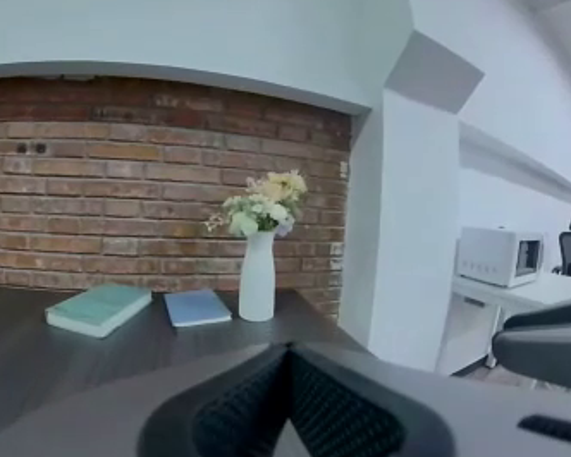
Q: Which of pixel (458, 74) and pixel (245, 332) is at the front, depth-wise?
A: pixel (245, 332)
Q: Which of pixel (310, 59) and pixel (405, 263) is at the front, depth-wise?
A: pixel (310, 59)
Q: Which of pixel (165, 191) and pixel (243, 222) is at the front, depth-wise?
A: pixel (243, 222)
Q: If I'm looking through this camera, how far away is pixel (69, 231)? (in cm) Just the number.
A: 62.9
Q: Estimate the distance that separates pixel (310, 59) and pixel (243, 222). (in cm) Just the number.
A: 55.0
